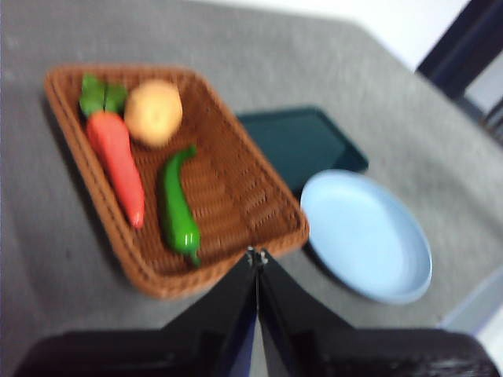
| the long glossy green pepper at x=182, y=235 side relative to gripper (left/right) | left |
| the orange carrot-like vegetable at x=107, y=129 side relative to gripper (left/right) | left |
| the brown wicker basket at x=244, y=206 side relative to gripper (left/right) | left |
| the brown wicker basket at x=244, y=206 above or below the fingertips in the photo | above |
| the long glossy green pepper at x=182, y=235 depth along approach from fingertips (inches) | 7.2 |
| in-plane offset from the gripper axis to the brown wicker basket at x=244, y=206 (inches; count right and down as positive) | (-0.6, 3.9) |
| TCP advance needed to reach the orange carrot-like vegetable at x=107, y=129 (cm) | 25.7 |
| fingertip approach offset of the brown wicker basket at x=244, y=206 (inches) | 11.0 |
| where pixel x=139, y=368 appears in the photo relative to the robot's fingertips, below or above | below |
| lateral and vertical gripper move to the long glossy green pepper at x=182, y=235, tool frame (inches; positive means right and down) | (-2.8, 3.4) |
